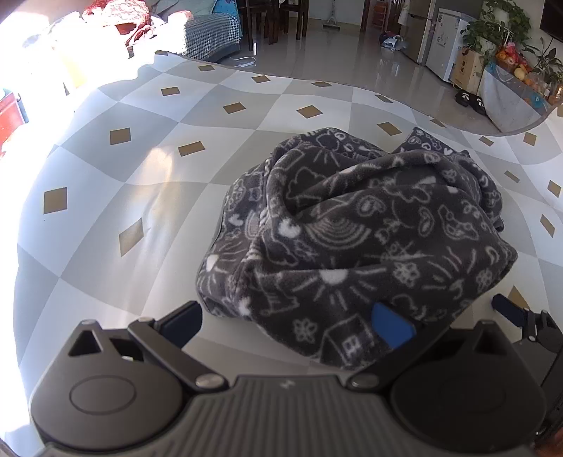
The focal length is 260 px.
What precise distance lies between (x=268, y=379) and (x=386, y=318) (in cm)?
8.1

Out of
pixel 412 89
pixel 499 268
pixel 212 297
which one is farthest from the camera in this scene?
pixel 412 89

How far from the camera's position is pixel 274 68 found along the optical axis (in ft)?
4.733

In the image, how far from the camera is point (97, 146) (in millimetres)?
362

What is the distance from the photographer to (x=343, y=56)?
1917mm

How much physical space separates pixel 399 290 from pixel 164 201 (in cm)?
30.2

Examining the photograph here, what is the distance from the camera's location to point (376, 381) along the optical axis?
0.059 metres

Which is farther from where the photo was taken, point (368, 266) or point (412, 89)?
point (412, 89)

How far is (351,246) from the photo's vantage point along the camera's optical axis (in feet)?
0.528

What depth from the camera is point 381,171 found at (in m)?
0.176

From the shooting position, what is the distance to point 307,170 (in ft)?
0.725

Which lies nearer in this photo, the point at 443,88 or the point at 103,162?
the point at 103,162

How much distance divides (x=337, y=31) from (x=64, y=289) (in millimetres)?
4237

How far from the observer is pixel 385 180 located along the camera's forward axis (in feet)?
0.565

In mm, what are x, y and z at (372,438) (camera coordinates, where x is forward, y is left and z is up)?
(40, -17, -39)

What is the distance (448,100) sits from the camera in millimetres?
1467

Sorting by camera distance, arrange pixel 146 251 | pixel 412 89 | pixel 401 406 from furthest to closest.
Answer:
pixel 412 89, pixel 146 251, pixel 401 406

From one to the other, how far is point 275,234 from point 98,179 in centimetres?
35.9

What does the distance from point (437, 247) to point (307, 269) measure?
0.295 ft

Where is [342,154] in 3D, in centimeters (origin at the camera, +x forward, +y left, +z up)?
(26.5, -5.9, 9.5)

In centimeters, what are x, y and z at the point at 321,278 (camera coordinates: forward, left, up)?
(15.5, -2.0, -2.1)

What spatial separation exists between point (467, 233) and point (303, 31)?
3.087m

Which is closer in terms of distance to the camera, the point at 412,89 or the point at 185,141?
the point at 185,141
